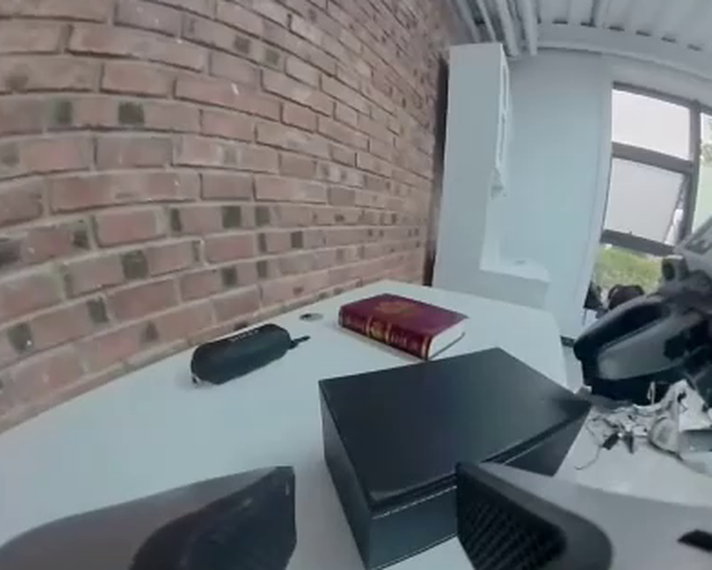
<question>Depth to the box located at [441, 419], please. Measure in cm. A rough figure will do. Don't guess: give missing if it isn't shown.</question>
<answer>17</answer>
